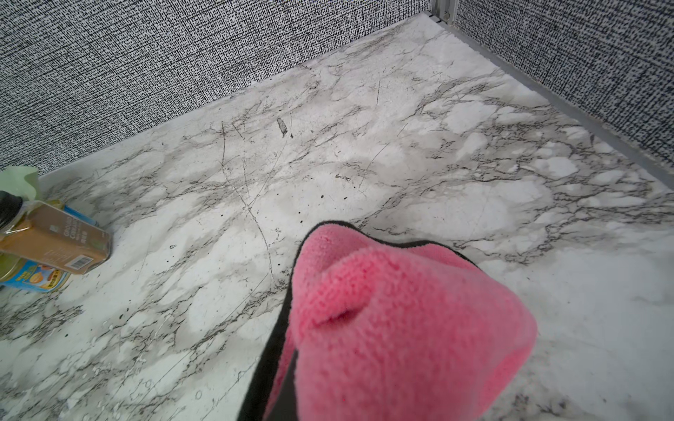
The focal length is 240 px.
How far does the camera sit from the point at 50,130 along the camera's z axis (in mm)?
448

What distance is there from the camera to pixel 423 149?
26.3 cm

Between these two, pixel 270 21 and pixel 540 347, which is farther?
pixel 270 21

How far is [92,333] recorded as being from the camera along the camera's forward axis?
25.0 centimetres

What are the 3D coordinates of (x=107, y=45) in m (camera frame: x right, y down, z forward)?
(-0.352, -0.237, 0.374)

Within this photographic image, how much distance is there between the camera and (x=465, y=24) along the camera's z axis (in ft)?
1.407

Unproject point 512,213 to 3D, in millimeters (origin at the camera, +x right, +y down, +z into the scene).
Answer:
(158, 7, 201)

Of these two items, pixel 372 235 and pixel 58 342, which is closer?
pixel 372 235

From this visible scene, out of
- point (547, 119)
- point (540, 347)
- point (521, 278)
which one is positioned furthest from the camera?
point (547, 119)

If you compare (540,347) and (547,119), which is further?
(547,119)

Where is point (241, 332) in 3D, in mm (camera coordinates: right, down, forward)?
(-77, 106, 210)

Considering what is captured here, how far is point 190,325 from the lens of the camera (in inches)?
8.91

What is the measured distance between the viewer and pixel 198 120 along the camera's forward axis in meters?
0.434

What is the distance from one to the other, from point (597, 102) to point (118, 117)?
0.750m

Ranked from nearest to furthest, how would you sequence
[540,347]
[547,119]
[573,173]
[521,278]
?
[540,347], [521,278], [573,173], [547,119]

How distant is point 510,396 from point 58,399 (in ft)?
1.238

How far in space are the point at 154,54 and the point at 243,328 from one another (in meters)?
0.441

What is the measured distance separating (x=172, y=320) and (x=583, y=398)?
31.9 cm

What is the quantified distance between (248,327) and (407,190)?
194 mm

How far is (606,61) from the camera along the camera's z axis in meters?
0.259

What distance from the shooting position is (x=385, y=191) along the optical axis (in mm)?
247

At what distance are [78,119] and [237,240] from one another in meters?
0.454

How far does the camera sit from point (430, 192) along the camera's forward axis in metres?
0.232
